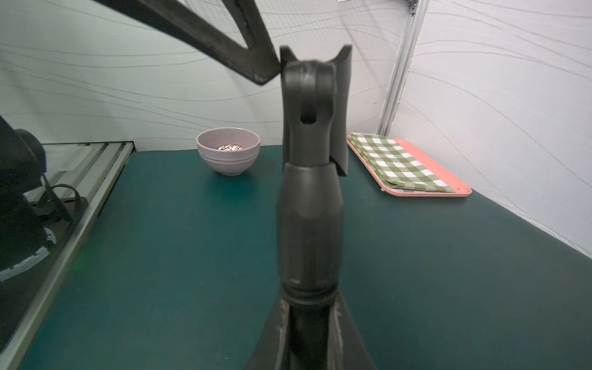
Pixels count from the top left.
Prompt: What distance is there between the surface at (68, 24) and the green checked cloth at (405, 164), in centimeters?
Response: My estimate is 73.2 cm.

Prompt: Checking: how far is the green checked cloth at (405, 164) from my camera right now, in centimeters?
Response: 54.2 cm or so.

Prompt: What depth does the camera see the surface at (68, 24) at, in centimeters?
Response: Roughly 37.9 cm from the viewpoint.

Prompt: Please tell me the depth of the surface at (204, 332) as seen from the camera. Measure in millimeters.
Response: Around 208 mm.

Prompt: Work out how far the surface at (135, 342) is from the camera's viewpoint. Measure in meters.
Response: That's 0.197 m.

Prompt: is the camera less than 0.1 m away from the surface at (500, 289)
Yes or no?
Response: No.

